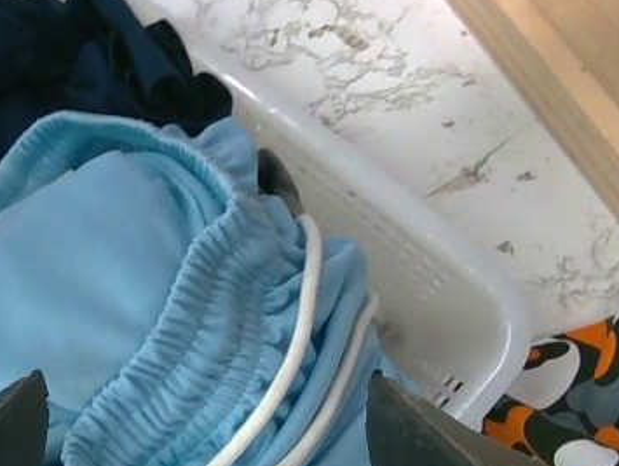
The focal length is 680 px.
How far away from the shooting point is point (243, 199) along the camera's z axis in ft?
0.84

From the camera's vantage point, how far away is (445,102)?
0.46m

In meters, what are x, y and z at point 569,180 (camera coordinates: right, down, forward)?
(0.155, -0.030, 0.441)

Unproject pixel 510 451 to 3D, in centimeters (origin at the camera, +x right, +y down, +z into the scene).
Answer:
(2.9, 3.2, 10.2)

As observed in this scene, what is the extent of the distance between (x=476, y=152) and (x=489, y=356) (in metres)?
0.16

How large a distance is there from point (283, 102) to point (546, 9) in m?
0.20

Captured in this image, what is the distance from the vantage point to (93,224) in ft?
0.77

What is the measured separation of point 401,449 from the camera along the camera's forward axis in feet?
0.40

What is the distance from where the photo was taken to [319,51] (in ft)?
1.53

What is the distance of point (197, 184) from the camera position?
266mm

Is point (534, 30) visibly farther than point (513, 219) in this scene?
No

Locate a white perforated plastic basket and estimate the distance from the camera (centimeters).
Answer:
(428, 288), 35.9 centimeters

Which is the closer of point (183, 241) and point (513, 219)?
point (183, 241)

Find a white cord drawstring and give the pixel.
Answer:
(265, 414)

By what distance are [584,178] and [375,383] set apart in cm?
33.5

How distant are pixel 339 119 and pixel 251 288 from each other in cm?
22.1

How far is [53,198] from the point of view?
0.24 meters

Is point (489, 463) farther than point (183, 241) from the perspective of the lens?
No

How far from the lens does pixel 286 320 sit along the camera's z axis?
0.27 meters
